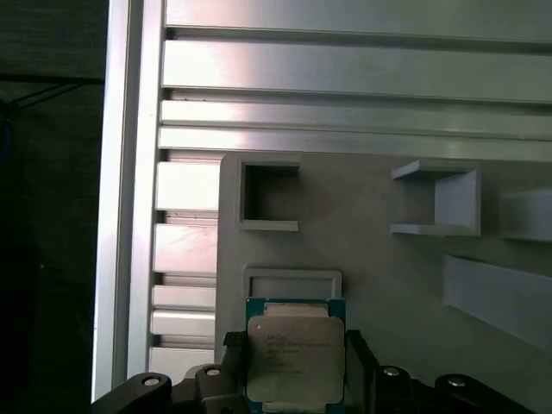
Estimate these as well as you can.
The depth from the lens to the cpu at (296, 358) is 14.9 centimeters.
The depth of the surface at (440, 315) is 21.2 centimeters.
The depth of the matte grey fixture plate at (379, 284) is 21.2 centimeters.
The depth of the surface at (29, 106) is 99.8 centimeters.
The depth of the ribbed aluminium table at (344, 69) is 22.2 centimeters.
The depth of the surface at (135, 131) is 22.3 centimeters.
